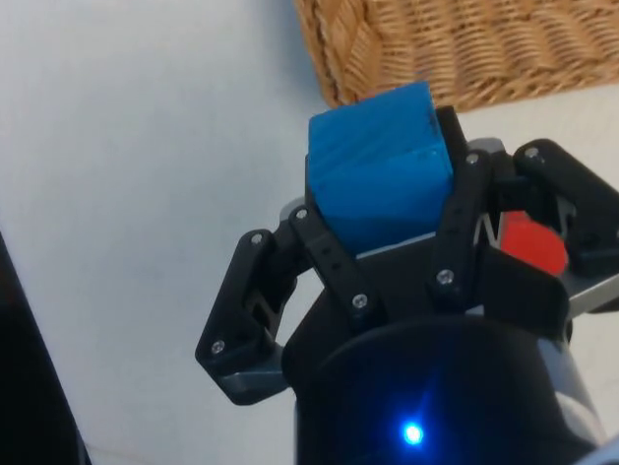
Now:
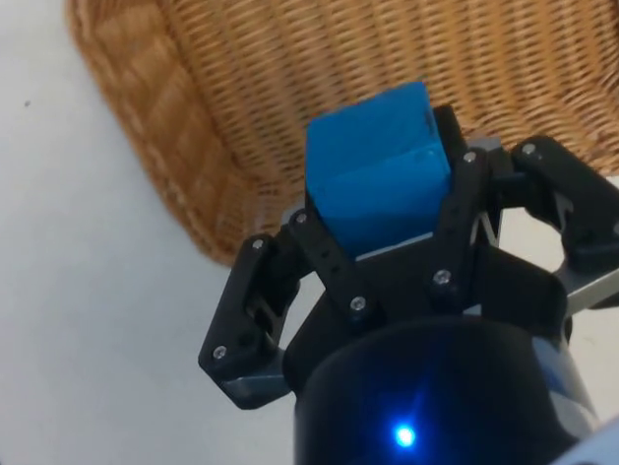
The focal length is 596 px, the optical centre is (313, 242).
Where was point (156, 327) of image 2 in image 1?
[238, 199]
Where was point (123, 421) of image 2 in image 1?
[182, 299]
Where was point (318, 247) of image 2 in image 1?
moved
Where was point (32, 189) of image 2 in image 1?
[147, 26]
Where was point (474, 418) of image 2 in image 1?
on the gripper
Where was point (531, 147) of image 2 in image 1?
moved
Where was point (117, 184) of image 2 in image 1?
[234, 32]
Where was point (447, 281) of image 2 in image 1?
moved
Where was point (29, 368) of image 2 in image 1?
[99, 230]
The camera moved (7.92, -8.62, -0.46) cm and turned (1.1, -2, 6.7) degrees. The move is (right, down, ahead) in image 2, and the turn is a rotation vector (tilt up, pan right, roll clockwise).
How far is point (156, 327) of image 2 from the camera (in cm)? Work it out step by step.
In image 1: (238, 199)
Lens distortion: small
With the camera's turn undone = (238, 199) rotated by (-1.1, 2, -6.7) degrees = (255, 218)
Parallax in y = 218 - 327 = -109 px
Pixels from centre = 218 - 242 = -24 px
Depth = (focal length · move down - pixels from centre · move ahead) / parallax = (596 · (-8.62) - (-24) · (-0.46)) / (-109) = (-5137.52 - 11.04) / (-109) = -5148.56 / (-109) = 47.2 cm
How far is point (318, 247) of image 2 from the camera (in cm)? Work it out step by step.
In image 1: it moved, so can't triangulate
Depth ≈ 16.5 cm
